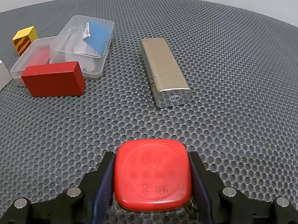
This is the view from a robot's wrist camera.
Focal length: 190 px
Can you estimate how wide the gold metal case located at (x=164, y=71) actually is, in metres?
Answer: Approximately 0.030 m.
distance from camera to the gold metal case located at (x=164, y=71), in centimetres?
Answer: Looks like 16.4 cm.
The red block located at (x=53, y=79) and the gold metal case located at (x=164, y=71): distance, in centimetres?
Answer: It's about 10.3 cm.
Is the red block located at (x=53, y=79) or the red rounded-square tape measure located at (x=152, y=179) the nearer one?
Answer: The red rounded-square tape measure is nearer the lens.
